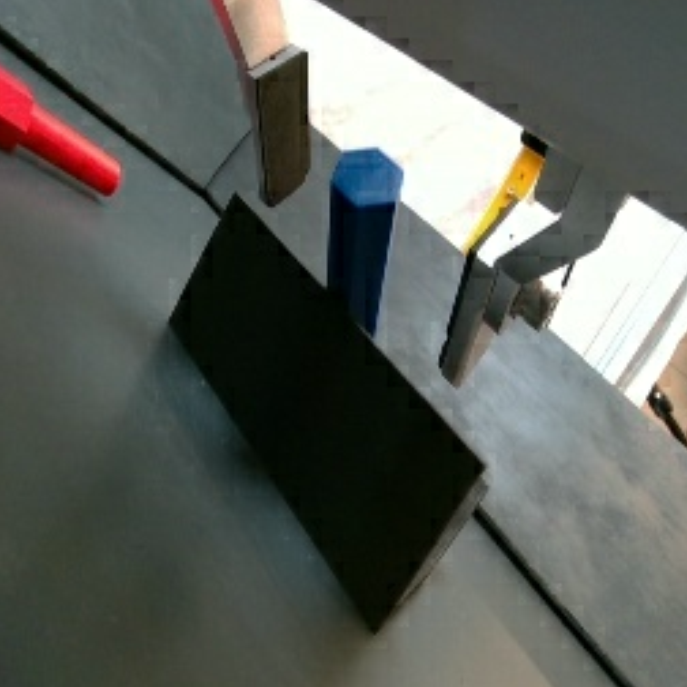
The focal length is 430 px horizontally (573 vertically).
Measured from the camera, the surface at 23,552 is 6.6 centimeters away.
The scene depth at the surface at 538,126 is 6.8 centimeters.
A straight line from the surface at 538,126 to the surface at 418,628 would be 12.4 centimeters long.
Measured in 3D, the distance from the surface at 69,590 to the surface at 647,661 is 36.0 centimeters.
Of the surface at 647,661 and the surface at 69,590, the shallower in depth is the surface at 69,590.
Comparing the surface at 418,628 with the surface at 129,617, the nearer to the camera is the surface at 129,617.
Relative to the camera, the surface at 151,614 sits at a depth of 7.5 centimeters.
